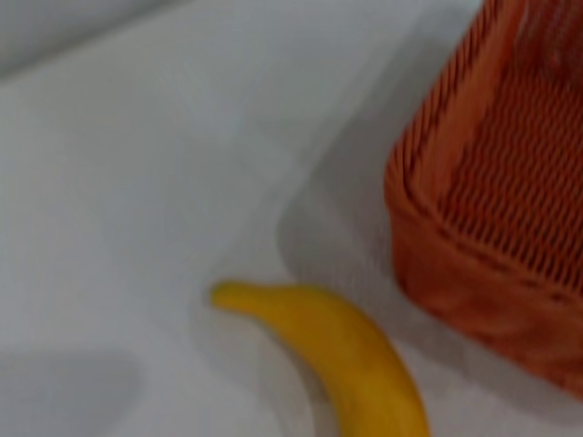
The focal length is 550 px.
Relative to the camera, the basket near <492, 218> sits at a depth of 0.332 m.
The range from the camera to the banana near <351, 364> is 0.245 m.
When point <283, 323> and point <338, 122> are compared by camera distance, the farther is point <338, 122>.
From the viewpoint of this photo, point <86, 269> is 0.281 m away.
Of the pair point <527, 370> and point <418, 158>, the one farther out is point <527, 370>.
